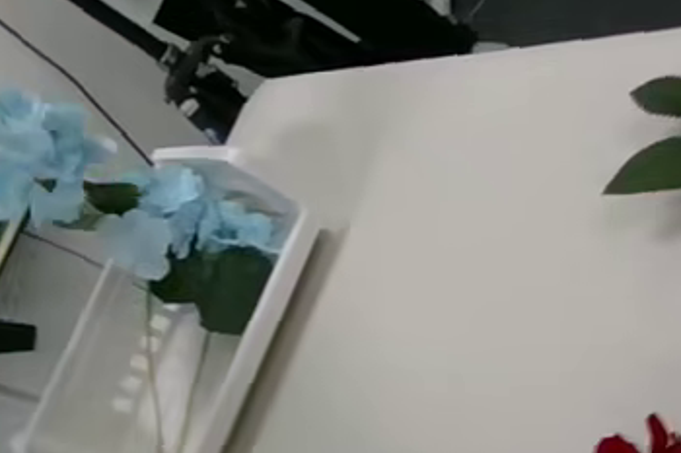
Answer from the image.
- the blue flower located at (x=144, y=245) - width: 0.058 m
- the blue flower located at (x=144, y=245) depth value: 0.733 m
